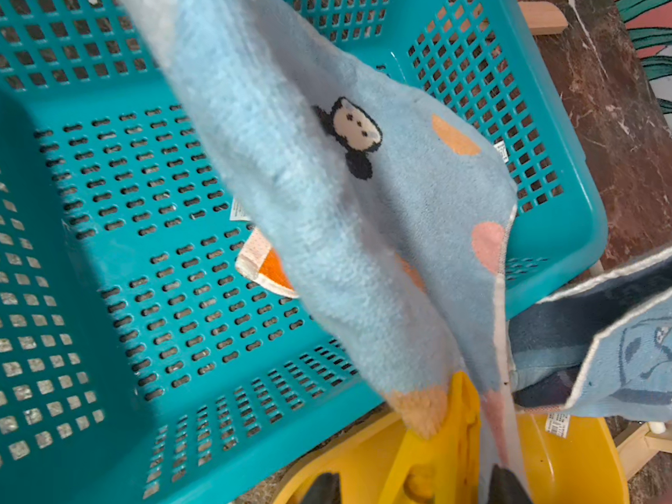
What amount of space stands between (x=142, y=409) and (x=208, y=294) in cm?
7.0

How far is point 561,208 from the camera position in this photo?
24.8cm

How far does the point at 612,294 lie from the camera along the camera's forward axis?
185 mm

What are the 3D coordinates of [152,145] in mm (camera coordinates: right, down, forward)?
(-114, -64, 283)

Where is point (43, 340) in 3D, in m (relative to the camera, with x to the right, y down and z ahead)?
(-0.138, 0.041, 0.217)

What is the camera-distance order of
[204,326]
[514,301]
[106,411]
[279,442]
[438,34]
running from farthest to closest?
[438,34] > [204,326] > [106,411] > [514,301] > [279,442]

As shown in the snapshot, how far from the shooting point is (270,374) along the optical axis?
0.836 ft

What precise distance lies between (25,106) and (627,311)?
356 millimetres

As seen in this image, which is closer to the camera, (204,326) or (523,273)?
(523,273)

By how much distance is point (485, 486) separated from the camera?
9.7 cm

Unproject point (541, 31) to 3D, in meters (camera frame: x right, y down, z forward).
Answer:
(0.226, -0.226, 0.403)

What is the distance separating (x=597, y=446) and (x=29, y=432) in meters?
0.329

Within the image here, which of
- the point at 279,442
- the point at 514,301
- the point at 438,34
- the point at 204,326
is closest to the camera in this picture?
the point at 279,442

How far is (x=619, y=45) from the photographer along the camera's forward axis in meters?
0.439

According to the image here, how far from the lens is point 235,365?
0.262 meters

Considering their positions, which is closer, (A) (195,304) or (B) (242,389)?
(B) (242,389)

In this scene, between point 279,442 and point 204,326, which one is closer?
point 279,442

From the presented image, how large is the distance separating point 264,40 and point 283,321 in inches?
8.30

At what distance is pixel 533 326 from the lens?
0.757 ft

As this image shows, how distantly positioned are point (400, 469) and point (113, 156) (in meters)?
0.259

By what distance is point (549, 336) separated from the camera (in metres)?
0.226

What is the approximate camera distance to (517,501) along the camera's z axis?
72mm

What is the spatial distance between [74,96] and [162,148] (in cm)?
5.3
